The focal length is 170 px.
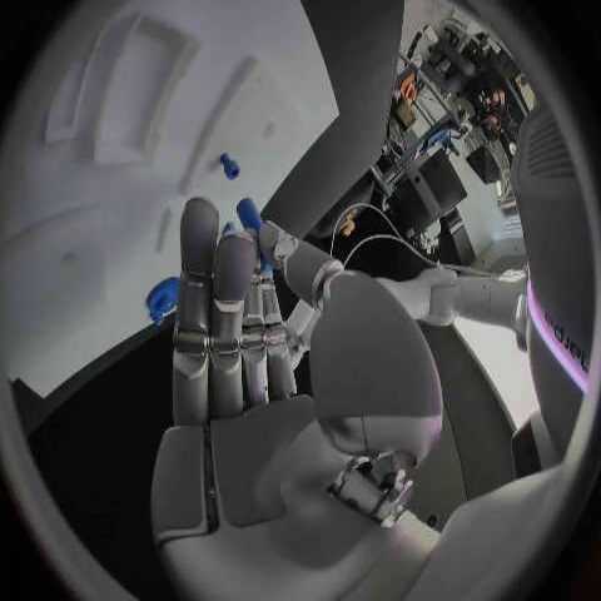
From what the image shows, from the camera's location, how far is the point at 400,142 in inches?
62.70

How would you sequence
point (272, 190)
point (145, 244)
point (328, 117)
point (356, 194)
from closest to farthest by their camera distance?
point (145, 244), point (328, 117), point (272, 190), point (356, 194)

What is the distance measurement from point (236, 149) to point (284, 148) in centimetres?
7.5

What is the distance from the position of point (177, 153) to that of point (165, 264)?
0.415ft

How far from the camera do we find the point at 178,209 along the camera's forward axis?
0.133 metres

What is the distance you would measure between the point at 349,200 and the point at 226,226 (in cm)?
129.3

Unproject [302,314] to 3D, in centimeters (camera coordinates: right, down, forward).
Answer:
(1.2, 2.0, 27.3)

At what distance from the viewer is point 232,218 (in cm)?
21.9

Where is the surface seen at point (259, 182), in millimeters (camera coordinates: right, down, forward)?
(-47, -125, 200)

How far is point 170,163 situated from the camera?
92mm

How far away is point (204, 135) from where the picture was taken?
0.096 m

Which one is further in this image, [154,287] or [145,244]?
[154,287]

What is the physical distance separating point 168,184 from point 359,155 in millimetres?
441

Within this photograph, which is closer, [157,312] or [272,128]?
[272,128]

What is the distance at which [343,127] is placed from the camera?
0.215 metres

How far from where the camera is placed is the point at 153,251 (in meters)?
0.142

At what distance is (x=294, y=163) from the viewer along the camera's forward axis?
0.728 ft

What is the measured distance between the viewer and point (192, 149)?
97 millimetres

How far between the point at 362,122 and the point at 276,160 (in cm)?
19.4

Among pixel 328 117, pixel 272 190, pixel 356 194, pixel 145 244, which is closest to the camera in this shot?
pixel 145 244

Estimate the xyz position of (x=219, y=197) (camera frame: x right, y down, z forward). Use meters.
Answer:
(-0.085, -0.093, 0.166)

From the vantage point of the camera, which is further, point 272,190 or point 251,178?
point 272,190

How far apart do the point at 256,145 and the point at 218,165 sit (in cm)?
4.3
